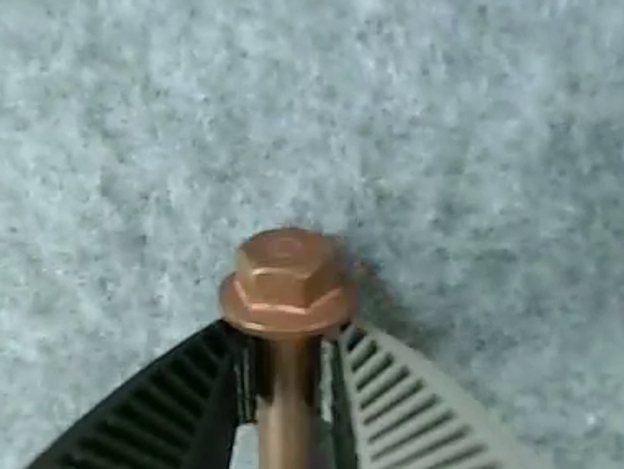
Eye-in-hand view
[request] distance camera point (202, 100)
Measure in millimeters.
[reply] That's 109 mm.
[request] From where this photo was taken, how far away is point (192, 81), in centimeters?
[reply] Around 10.8 cm.
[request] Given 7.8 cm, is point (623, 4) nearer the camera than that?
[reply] Nope
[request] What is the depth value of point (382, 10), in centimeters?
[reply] The depth is 10.1 cm.
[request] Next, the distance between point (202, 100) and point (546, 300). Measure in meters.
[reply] 0.060 m or so.
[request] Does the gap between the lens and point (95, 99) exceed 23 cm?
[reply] Nope
